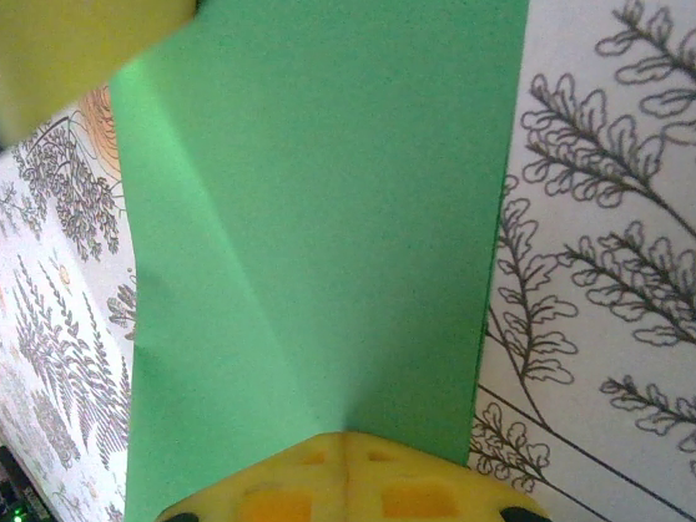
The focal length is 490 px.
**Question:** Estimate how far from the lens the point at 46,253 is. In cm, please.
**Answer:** 18.6cm.

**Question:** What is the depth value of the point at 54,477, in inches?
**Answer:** 12.9in.

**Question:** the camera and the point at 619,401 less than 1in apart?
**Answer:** No.

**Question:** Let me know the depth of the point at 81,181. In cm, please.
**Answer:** 14.2cm.

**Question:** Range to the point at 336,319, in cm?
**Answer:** 8.3cm.

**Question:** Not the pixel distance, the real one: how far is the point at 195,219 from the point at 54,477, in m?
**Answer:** 0.322m.

